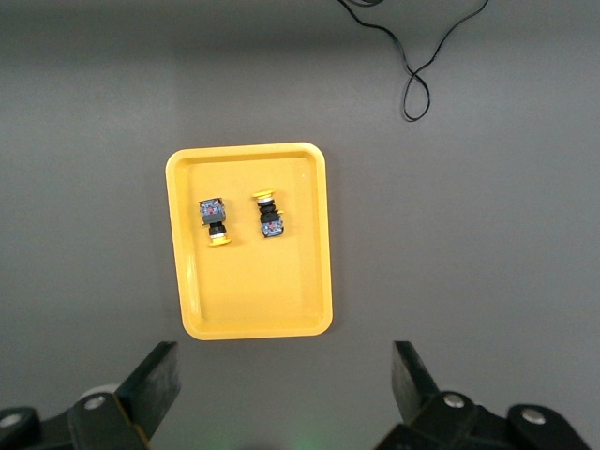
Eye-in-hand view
Wider than 10 centimeters? I mean the yellow tray at [255, 286]. Write 1 for yes and 0 for no. 1
